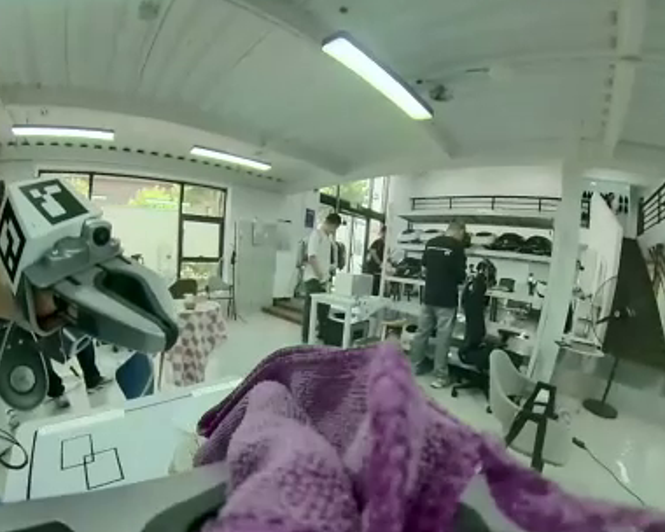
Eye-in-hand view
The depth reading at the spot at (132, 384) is 0.87 m.
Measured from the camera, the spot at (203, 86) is 2.65 m away.
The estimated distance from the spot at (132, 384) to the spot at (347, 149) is 4.44 m.
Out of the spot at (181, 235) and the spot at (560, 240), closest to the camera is the spot at (560, 240).
